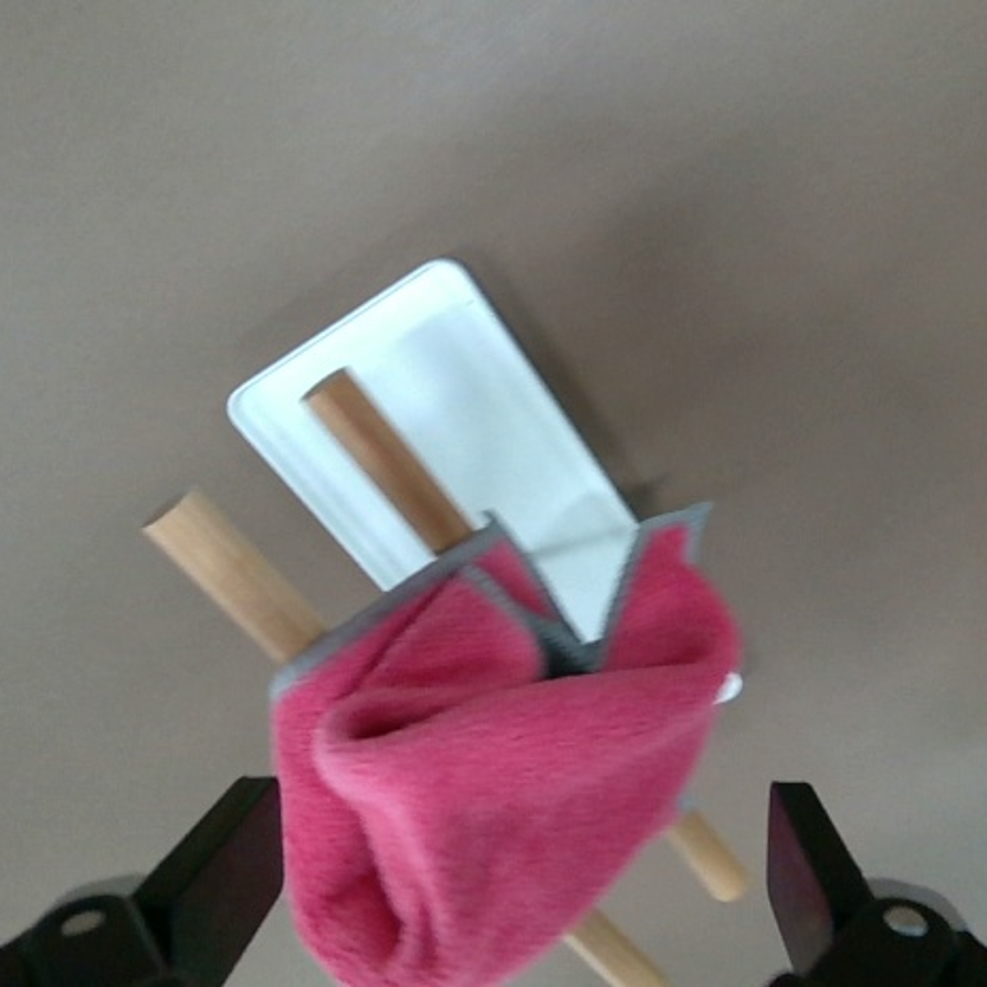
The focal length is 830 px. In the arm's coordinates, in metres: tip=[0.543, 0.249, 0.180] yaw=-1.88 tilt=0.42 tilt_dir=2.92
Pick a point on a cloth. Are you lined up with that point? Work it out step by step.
Cloth: at (498, 785)
Going straight down, the gripper lands at: (530, 605)
Offset right in the picture ~ -0.009 m
Offset up in the picture ~ -0.023 m
Picture right, in the arm's axes = (cos(yaw), sin(yaw)) = (cos(-1.88), sin(-1.88)) = (-0.304, -0.953)
Picture up, in the arm's axes = (-sin(yaw), cos(yaw)) = (0.953, -0.304)
Move = offset right * picture right + offset up * picture up = -0.009 * (-0.304, -0.953) + (-0.023) * (0.953, -0.304) = (-0.019, 0.016) m
Goal = tip + move = (0.543, 0.249) + (-0.019, 0.016) = (0.524, 0.265) m
Length of the move = sqrt((-0.019)**2 + 0.016**2) = 0.025 m
Lined up (within 0.02 m)? 0.025 >= 0.02, so no
